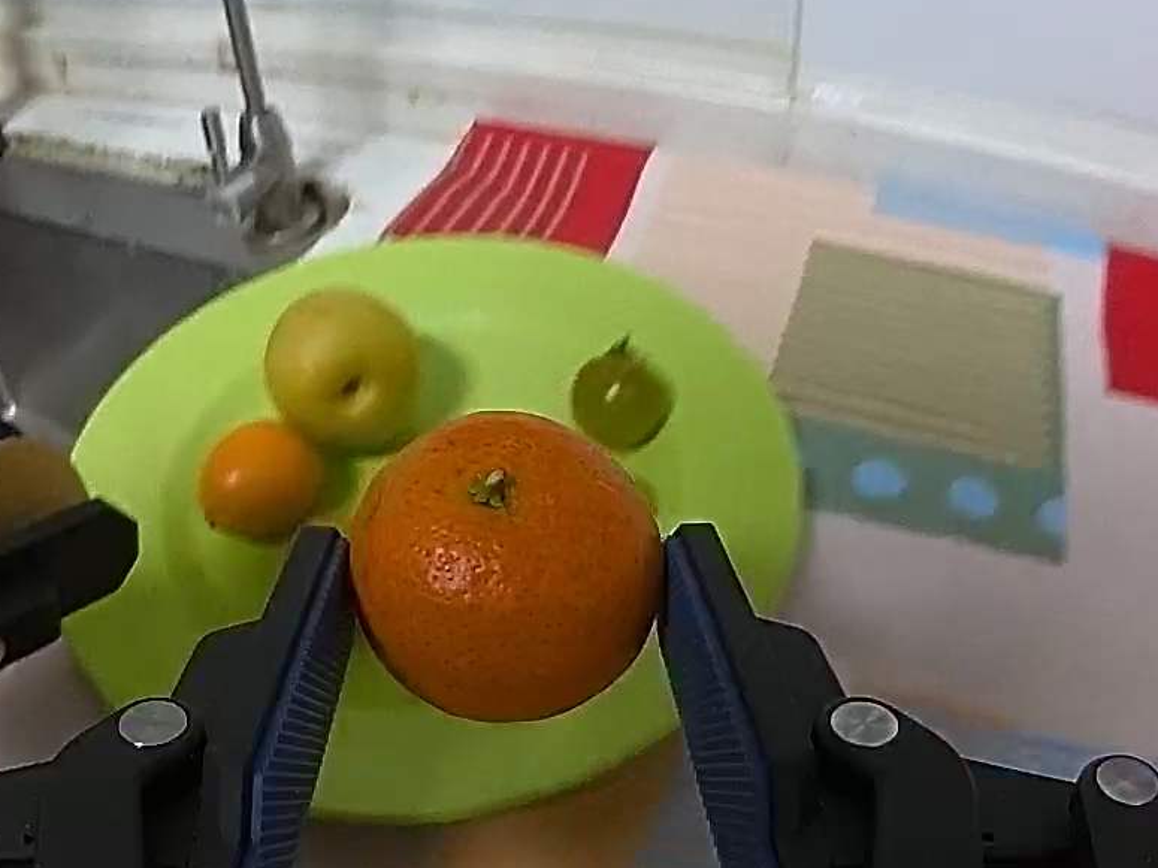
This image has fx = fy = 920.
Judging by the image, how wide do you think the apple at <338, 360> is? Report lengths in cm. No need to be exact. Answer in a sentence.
The apple at <338, 360> is approximately 5 centimeters in width.
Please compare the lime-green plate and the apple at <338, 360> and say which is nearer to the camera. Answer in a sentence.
The lime-green plate and the apple at <338, 360> differ in depth, and the closer of them is the apple.
